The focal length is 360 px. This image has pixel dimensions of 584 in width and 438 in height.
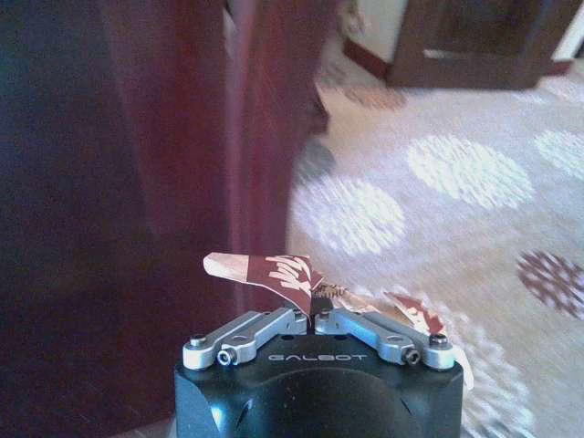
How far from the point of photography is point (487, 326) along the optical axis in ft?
2.582

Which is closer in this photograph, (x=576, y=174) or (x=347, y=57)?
(x=576, y=174)

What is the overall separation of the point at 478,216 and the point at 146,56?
0.974m

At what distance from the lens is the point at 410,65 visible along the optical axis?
169.1cm

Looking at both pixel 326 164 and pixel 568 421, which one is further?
pixel 326 164

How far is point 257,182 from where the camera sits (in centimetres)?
37.6

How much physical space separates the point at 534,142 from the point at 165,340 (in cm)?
157.4

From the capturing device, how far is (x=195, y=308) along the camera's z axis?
671 millimetres

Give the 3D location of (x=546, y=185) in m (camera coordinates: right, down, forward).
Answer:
(0.893, -0.123, 1.222)

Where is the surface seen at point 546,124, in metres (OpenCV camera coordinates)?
(1.164, -0.437, 1.593)

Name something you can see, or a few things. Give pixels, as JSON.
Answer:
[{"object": "orange-brown wrapper", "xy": [284, 271]}]

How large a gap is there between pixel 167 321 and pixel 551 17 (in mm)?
2135

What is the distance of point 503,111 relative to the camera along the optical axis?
1652mm

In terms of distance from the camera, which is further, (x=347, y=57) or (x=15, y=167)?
(x=347, y=57)

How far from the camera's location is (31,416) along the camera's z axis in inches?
20.41

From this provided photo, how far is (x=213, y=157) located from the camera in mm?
737

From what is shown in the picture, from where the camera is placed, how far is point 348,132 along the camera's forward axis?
4.505ft

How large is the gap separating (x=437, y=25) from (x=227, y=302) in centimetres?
159.4
